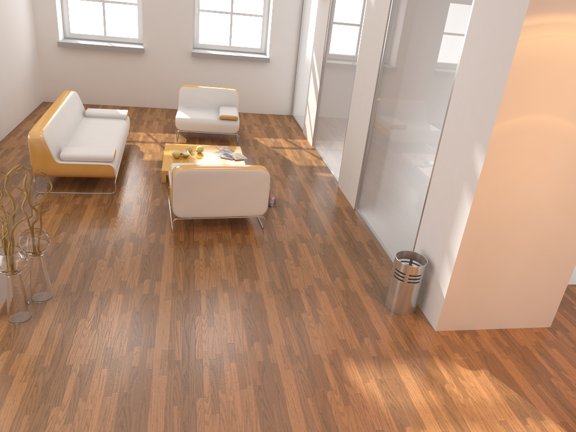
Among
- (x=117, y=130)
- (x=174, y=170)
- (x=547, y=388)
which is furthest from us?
(x=117, y=130)

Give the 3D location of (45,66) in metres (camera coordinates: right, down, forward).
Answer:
(-3.97, -2.45, 8.18)

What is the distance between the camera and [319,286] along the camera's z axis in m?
4.19

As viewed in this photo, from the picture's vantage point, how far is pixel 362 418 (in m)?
2.97

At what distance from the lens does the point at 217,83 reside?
877 centimetres

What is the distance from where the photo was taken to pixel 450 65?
3670mm

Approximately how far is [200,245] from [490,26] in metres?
2.94

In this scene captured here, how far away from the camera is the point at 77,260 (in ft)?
13.7

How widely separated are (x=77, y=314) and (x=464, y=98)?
123 inches

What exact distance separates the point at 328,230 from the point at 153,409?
2741 mm

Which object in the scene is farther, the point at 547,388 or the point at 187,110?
the point at 187,110

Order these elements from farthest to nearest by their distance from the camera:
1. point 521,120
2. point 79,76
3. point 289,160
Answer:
1. point 79,76
2. point 289,160
3. point 521,120

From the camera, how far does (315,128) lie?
7515 millimetres

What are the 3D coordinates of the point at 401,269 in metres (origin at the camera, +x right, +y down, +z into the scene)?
(0.87, 0.40, 3.80)

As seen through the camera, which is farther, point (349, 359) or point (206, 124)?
point (206, 124)

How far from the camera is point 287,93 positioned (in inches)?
357

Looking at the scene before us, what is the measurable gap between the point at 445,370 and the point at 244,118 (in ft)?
20.5

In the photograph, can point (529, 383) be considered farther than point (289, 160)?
No

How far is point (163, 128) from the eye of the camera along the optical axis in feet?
25.4

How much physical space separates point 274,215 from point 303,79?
3.82 meters

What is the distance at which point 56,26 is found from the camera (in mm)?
7945

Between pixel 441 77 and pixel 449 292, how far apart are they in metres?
1.63

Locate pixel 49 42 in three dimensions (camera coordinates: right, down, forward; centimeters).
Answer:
(-384, -279, 803)
